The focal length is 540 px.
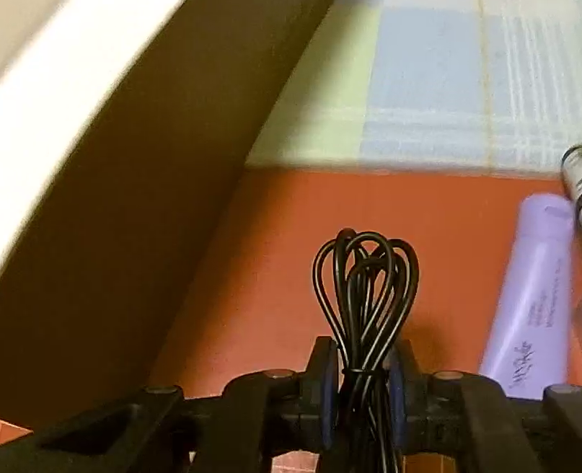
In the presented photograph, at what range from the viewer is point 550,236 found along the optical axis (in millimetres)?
222

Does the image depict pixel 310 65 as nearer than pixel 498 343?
No

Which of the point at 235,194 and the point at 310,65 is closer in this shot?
the point at 235,194

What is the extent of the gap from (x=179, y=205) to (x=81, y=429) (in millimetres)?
161

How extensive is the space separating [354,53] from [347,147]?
78 millimetres

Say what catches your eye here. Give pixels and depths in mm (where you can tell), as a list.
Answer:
- open brown box [105,165]: 176 mm
- coiled black USB cable [367,282]
- purple tube [531,295]: 214 mm

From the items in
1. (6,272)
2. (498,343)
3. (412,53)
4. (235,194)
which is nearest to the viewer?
(6,272)

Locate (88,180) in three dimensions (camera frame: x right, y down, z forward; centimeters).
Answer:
(-6.8, -1.8, 16.9)

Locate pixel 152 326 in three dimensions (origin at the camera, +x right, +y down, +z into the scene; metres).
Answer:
(-0.064, 0.041, 0.239)

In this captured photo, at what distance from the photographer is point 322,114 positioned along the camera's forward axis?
1.009 feet

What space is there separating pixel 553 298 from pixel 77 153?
0.195 meters

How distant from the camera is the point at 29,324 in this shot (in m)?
0.155

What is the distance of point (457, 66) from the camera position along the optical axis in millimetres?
313

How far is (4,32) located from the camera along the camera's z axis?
1.194ft

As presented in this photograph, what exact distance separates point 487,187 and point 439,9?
154mm

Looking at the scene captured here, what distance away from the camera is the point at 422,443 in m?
0.096

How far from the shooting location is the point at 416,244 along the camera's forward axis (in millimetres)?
258

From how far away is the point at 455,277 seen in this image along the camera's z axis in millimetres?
246
